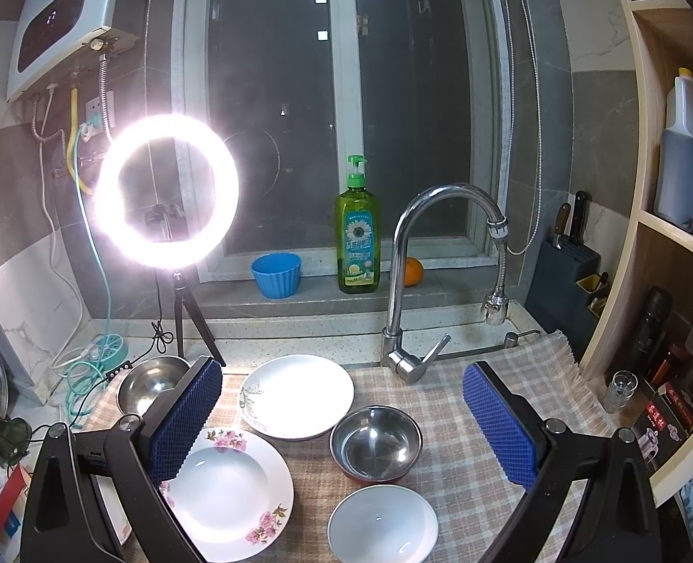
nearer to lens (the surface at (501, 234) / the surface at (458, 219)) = The surface at (501, 234)
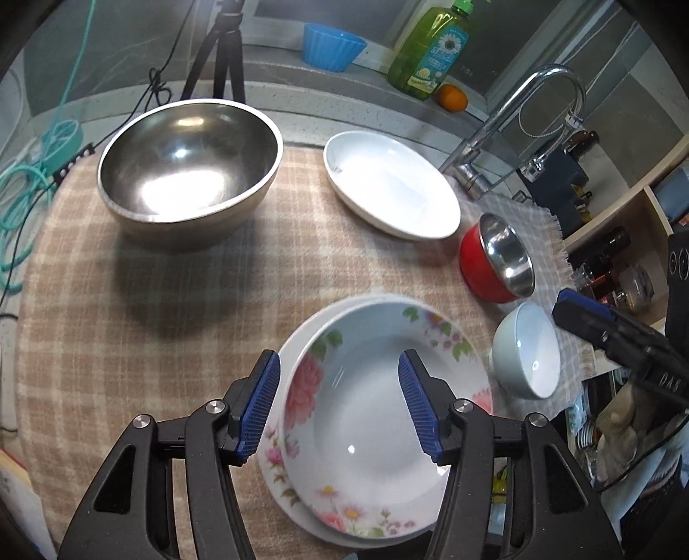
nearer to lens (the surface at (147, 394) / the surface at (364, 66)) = The surface at (147, 394)
